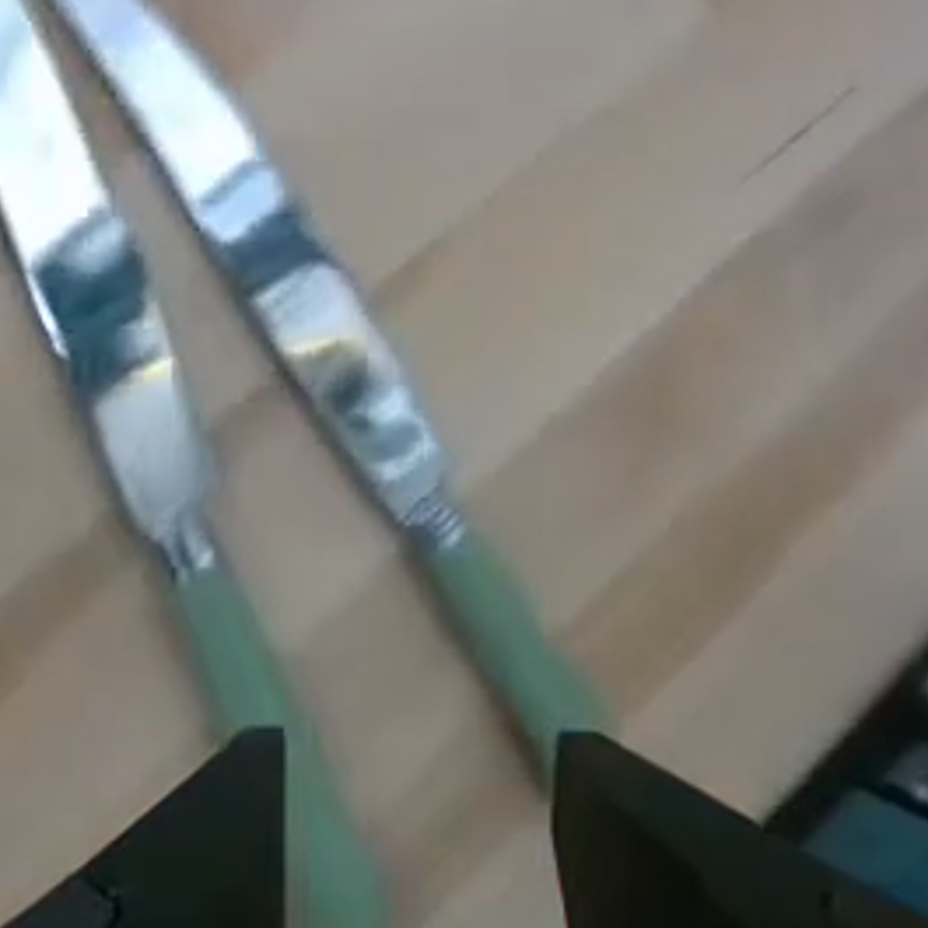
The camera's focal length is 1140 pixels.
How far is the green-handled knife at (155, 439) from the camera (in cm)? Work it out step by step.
Real size ~ 1.7 cm
Endpoints: (103, 461), (197, 423)
Apparent size = sqrt((197 - 103)**2 + (461 - 423)**2) = 101 px
Depth = focal length * real size / apparent size = 1140 * 1.7 / 101 = 19.2 cm
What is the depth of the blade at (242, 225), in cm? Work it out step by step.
Real size ~ 1.7 cm
Endpoints: (209, 247), (289, 196)
Apparent size = sqrt((289 - 209)**2 + (247 - 196)**2) = 95 px
Depth = focal length * real size / apparent size = 1140 * 1.7 / 95 = 20.4 cm
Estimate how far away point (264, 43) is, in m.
0.185
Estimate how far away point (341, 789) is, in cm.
23.4
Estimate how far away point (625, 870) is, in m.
0.086
